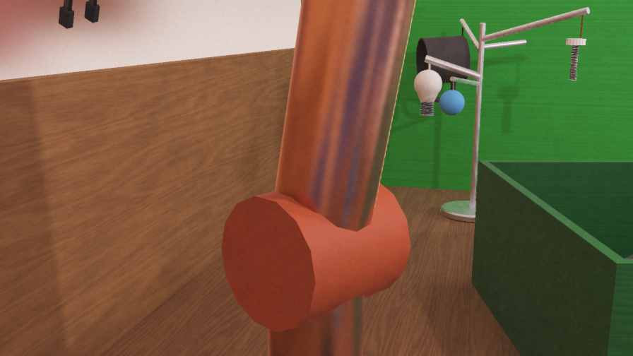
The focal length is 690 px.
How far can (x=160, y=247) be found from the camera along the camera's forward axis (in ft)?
2.787

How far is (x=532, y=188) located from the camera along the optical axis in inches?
35.61

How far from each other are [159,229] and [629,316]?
537 millimetres

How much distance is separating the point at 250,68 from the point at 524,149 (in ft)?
2.040

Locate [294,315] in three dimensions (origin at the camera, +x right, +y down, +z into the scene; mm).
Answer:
(-14, 90, 452)

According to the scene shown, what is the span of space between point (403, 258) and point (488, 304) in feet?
1.305

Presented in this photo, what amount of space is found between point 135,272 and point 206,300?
0.116 m

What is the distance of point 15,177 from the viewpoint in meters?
0.580

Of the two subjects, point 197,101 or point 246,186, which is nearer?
point 197,101

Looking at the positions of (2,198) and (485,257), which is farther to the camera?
(485,257)

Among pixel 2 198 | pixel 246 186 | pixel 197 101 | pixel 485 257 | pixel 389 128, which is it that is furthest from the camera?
pixel 246 186

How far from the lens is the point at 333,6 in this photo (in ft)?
1.346

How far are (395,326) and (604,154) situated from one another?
788 mm

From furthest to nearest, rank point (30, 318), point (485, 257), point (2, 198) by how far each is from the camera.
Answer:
point (485, 257) → point (30, 318) → point (2, 198)

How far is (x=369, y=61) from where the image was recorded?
41.9 centimetres

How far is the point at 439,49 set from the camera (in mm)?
1269

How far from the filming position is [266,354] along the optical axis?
2.409ft

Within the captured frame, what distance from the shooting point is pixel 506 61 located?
4.574 feet

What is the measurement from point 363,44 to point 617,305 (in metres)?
0.287

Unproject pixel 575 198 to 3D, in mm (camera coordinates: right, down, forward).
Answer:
(340, 26, 909)

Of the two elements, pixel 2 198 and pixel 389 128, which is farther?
pixel 2 198

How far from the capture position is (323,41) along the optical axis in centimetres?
41.9

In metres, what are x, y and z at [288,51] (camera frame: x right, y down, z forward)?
(-0.054, -0.243, 1.334)
